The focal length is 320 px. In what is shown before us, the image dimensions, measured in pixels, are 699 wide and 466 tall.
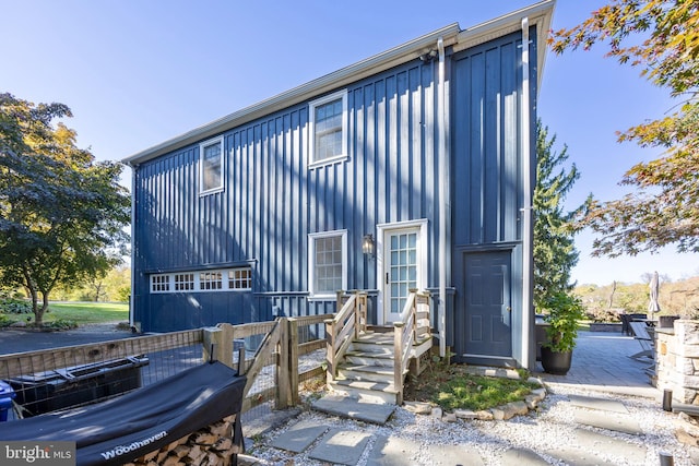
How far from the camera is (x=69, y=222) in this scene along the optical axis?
1157 centimetres

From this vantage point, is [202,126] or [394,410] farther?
[202,126]

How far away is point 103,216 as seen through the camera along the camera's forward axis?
12.1 meters

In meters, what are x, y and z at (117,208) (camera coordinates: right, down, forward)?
(-9.68, -1.00, 13.32)

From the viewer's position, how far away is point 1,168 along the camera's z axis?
10516mm

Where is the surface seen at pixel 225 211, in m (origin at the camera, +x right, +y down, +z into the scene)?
(-3.35, -0.59, 8.63)

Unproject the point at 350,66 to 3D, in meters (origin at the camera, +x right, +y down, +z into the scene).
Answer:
(0.01, -3.39, 6.48)

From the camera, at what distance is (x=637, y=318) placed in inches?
394

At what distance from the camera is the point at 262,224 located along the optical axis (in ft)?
25.9

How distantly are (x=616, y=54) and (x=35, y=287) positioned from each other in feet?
58.4

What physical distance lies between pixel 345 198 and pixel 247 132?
364cm

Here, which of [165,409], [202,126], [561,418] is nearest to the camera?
[165,409]

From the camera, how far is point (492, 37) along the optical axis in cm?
551

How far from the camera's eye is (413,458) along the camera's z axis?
2.82m

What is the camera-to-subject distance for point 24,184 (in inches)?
417

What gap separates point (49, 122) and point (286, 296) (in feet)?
41.4

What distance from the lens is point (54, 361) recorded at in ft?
6.06

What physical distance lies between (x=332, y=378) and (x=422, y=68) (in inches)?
221

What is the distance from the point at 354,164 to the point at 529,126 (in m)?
3.17

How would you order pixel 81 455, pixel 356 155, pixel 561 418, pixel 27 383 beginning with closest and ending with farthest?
pixel 81 455 → pixel 27 383 → pixel 561 418 → pixel 356 155

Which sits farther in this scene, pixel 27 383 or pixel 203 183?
pixel 203 183

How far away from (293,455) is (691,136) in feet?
20.0

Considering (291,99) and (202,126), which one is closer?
(291,99)
